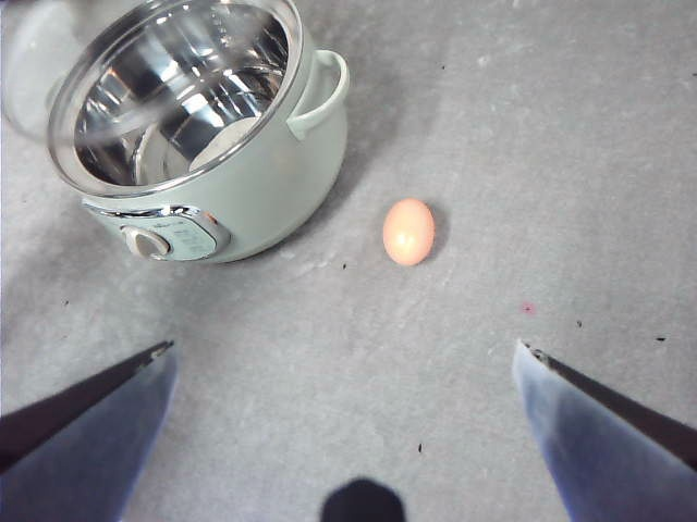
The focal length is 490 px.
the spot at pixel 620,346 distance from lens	34.4 cm.
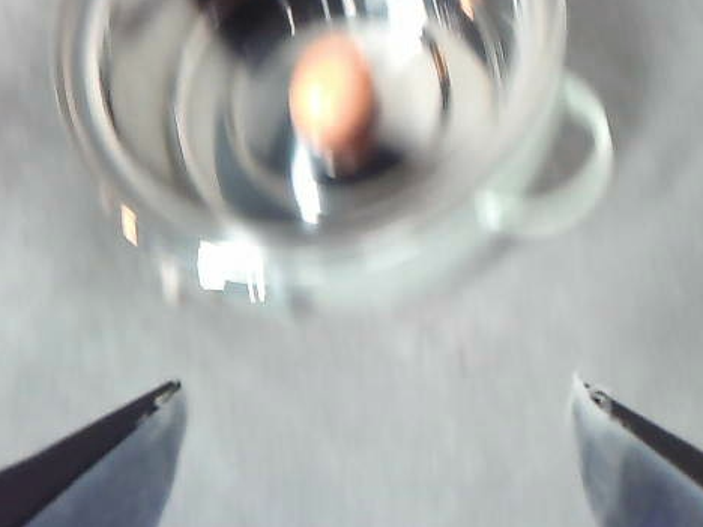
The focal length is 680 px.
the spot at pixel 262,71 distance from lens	41.8 cm.
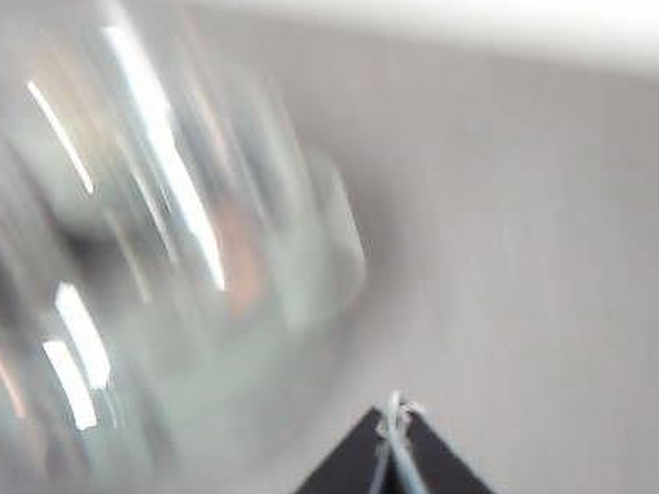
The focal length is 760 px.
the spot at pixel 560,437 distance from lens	48.1 cm.
